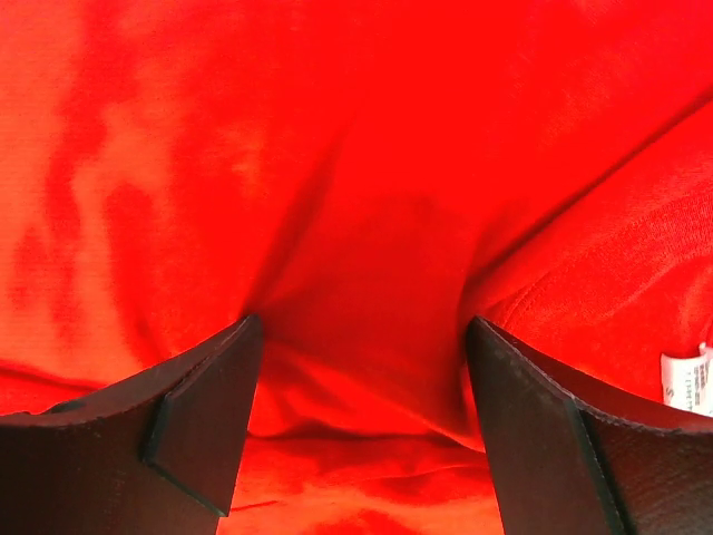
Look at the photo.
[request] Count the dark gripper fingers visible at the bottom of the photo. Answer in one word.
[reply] Two
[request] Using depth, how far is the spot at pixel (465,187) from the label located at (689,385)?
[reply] 0.105 m
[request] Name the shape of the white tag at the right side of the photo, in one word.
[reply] Rectangular
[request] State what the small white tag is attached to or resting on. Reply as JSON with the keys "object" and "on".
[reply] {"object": "white tag", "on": "red fabric"}
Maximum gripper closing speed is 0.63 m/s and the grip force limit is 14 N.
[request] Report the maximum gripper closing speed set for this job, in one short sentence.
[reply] The maximum gripper closing speed is 0.63 m/s.
